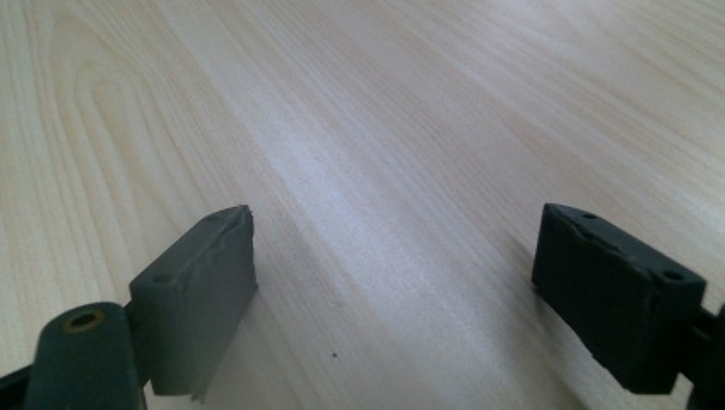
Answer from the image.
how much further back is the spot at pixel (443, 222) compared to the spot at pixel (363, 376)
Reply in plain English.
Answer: It's 20 mm deeper.
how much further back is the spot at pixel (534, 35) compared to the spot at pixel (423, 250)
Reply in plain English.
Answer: It's 46 mm deeper.
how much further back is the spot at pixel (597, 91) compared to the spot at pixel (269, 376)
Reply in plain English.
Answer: It's 46 mm deeper.
